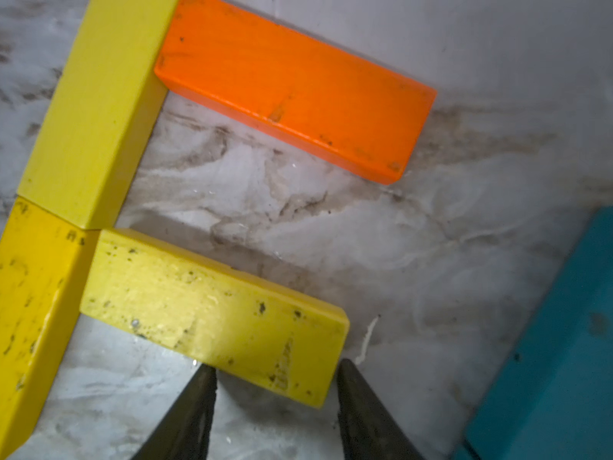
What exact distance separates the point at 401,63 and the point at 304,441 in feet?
0.450

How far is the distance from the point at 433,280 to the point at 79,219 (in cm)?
12.7

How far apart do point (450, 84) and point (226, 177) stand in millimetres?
88

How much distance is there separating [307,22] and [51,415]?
17.9 cm

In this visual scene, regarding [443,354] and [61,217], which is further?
[443,354]

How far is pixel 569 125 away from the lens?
0.332 feet

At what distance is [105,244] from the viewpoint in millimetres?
78

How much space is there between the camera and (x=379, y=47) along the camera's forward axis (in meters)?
0.098

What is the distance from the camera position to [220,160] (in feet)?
0.317

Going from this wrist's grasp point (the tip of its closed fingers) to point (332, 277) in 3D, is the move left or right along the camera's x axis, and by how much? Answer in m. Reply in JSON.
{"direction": "right", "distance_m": 0.020}

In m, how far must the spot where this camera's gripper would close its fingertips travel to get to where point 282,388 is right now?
0.012

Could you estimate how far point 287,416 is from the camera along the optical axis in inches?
3.91

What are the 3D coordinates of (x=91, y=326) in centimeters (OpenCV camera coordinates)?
(-8.8, 3.7, 9.5)

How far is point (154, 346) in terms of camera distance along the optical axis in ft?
0.317

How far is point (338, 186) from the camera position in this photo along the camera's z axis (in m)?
0.099

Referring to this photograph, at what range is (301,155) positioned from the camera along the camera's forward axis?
0.098m

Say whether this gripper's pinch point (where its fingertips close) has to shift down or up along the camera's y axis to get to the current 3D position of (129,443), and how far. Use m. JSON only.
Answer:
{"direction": "down", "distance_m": 0.031}

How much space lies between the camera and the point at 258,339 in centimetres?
8.2

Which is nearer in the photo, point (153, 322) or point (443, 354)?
point (153, 322)

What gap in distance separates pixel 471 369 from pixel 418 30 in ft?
0.382

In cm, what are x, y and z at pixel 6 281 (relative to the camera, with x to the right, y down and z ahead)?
(-10.8, 1.7, 8.0)

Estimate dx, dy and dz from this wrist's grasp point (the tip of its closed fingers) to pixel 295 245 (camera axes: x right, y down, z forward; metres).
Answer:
(0.006, -0.044, 0.003)

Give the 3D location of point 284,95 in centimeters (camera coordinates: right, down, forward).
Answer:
(-0.8, -4.1, 8.4)

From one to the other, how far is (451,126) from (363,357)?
0.085 m
